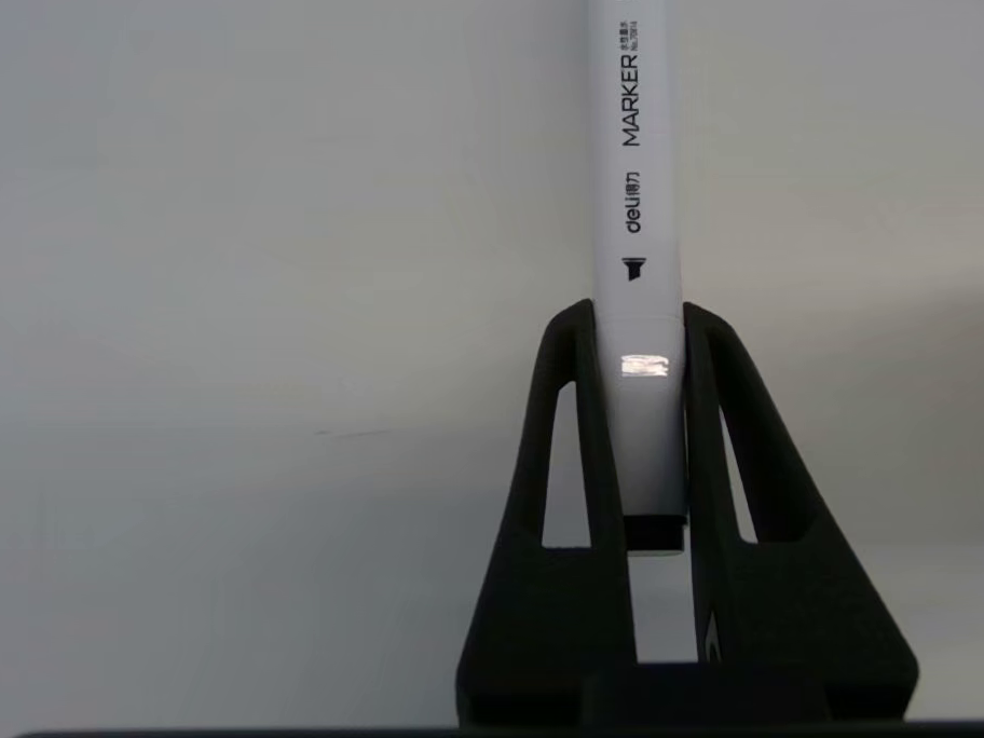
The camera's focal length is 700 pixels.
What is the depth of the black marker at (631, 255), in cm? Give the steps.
Actual size ≈ 1.4 cm
Edges: (595, 257), (678, 253)
Apparent size = √((678 - 595)² + (257 - 253)²) = 83 px
Depth = focal length × actual size / apparent size = 700 × 1.4 / 83 = 11.8 cm
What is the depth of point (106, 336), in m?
0.156
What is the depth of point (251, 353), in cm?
15.8
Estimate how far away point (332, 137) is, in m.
0.165
